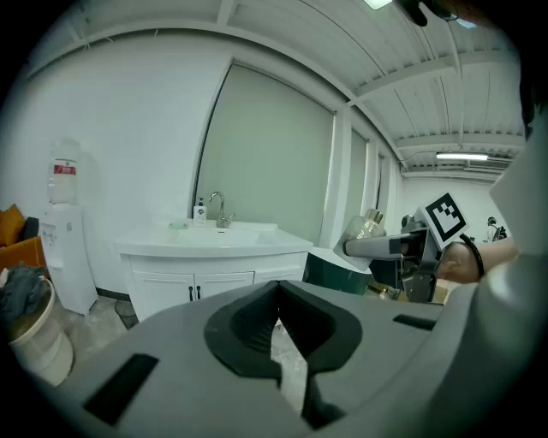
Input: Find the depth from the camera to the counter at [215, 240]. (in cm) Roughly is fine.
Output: 88 cm.
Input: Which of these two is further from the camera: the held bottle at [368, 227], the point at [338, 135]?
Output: The point at [338, 135].
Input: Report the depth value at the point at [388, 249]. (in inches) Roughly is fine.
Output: 5 in.
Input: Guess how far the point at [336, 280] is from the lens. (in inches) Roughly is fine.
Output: 37 in.
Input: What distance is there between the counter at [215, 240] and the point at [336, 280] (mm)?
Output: 1001 mm.
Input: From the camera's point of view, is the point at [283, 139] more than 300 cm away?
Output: No.
